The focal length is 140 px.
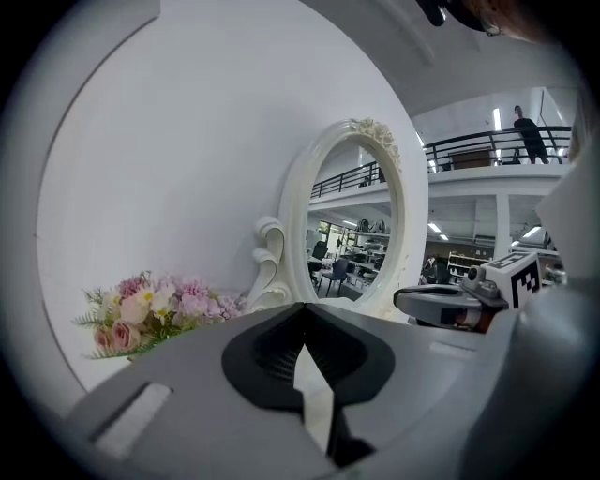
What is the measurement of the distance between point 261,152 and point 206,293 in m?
0.28

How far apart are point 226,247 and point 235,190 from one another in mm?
109

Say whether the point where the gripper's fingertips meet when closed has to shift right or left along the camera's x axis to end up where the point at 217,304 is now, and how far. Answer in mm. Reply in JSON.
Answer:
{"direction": "left", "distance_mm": 145}

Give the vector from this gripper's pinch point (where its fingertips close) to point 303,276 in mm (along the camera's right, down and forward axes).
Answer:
(-6, 26, 181)

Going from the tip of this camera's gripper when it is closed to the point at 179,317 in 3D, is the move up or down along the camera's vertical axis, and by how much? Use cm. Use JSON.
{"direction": "down", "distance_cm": 4.3}

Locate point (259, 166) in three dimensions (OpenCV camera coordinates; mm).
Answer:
(-86, -144, 258)

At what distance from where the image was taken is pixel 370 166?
0.42 m

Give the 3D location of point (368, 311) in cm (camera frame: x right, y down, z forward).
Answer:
(24.1, 26.7, 45.2)

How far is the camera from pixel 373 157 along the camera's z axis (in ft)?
1.39

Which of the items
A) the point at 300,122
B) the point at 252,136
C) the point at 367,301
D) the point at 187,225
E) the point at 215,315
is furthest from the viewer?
the point at 367,301

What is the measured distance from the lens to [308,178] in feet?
0.91

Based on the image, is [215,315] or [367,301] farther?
[367,301]

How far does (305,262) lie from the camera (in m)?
0.29

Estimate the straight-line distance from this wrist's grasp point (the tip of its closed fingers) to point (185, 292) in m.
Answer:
0.18

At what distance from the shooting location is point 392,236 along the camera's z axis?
525mm

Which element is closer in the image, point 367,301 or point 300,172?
point 300,172

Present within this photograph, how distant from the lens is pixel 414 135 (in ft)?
1.99

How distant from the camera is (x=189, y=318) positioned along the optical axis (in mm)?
138

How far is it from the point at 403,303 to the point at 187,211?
0.36 m

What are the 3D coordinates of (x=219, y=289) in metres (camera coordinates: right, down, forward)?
(-0.157, 0.098, 0.240)

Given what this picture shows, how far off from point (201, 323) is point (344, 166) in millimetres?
460

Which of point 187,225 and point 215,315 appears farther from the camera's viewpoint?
point 187,225

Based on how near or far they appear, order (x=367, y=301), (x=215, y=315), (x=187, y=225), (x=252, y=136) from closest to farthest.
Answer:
(x=215, y=315) → (x=187, y=225) → (x=252, y=136) → (x=367, y=301)

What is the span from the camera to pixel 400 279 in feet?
1.77

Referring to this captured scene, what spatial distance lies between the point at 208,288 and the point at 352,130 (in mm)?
502

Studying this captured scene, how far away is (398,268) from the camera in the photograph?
1.685 ft

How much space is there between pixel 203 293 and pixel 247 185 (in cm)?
20.6
